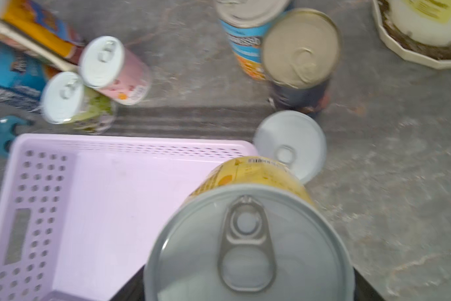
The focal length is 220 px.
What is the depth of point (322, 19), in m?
0.20
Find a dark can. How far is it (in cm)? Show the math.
Position in the image: (302, 40)
Endpoints: (261, 52), (335, 67)
Size in the image = √((335 − 261)² + (67 − 52)²) = 76 px
Actual size ≈ 6.7 cm
Distance from the camera = focal length × actual size / size in the image = 220 × 6.7 / 76 = 19.4 cm
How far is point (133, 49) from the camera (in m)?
0.38
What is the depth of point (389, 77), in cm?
28.0
